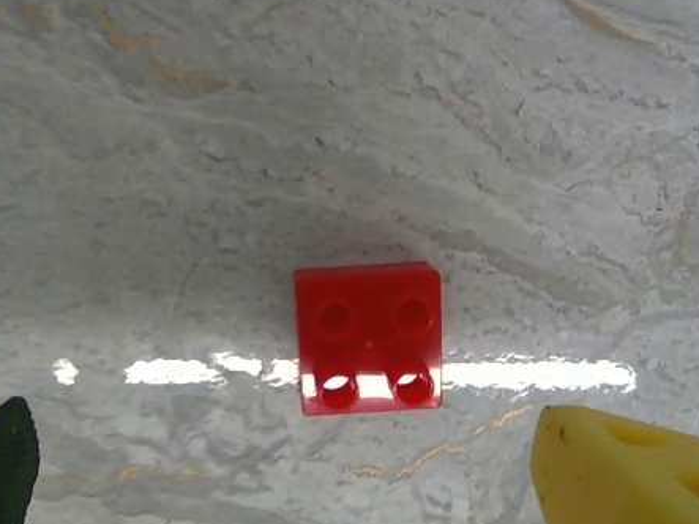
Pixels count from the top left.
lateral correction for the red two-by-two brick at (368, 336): right
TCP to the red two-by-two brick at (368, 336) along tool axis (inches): 1.6
